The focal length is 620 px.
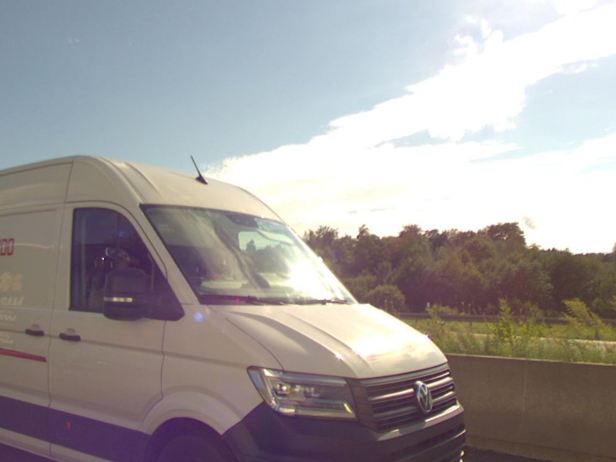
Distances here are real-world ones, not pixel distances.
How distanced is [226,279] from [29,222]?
1781 millimetres

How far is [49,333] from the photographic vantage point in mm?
4198

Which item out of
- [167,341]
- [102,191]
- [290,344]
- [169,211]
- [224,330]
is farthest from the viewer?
[169,211]

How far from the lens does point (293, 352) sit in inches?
178

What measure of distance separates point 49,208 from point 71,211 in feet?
0.56

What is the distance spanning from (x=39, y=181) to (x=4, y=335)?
136cm

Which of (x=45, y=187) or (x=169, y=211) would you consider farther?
(x=169, y=211)

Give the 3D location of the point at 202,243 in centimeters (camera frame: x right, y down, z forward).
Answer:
(-103, 12, 591)

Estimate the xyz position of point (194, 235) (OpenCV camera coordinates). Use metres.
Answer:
(-1.12, 0.04, 5.99)

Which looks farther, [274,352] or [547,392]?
[547,392]

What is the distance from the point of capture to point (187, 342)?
12.9ft

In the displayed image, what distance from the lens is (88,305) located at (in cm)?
410

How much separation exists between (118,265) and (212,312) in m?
1.83

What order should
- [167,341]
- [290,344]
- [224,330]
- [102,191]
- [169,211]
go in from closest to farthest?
1. [167,341]
2. [224,330]
3. [290,344]
4. [102,191]
5. [169,211]

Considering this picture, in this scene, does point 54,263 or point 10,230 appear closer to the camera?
point 54,263

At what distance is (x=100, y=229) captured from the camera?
16.4 feet

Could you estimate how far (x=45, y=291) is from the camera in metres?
4.33

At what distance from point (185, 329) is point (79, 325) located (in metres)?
0.73

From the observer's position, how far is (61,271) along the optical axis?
4292mm

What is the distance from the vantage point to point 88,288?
429 centimetres

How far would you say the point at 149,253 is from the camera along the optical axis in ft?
20.6

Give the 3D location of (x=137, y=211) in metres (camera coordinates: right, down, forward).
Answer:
(-1.54, -0.17, 5.47)

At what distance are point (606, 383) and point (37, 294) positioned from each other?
15.8 feet
